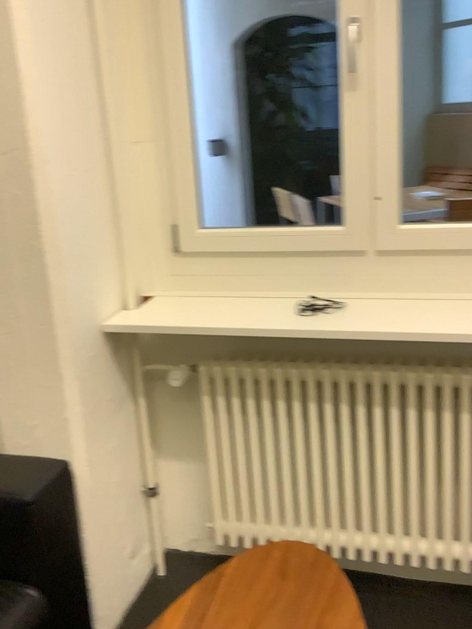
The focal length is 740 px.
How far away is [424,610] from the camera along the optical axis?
220cm

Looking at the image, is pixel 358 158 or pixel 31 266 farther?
pixel 358 158

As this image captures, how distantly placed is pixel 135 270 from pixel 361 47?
36.2 inches

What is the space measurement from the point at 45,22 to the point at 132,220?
64 centimetres

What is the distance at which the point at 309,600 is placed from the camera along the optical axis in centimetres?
165

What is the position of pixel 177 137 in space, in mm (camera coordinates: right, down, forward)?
(-179, -543, 2267)

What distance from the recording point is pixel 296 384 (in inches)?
84.3

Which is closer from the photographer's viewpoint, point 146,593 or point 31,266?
point 31,266

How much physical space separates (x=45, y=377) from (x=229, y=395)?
55 cm

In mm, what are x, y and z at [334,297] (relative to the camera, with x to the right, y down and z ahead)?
(286, -50, 2166)

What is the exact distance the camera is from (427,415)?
2025 millimetres

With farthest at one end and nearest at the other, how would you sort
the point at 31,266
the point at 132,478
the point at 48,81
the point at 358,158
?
the point at 132,478, the point at 358,158, the point at 31,266, the point at 48,81

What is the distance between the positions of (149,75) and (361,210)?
74 centimetres

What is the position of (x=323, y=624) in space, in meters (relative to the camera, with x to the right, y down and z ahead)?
(0.18, 0.65, 1.57)

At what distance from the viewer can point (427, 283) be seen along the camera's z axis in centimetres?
213

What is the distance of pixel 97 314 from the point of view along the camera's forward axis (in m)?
2.01

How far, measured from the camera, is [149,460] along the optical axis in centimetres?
237

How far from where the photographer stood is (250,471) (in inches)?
89.1

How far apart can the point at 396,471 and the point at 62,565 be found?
930 millimetres

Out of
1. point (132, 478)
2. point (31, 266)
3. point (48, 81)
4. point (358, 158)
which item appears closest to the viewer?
point (48, 81)

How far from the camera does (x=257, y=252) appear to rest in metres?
2.28

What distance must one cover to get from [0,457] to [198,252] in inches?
34.3

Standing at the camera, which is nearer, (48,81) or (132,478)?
(48,81)
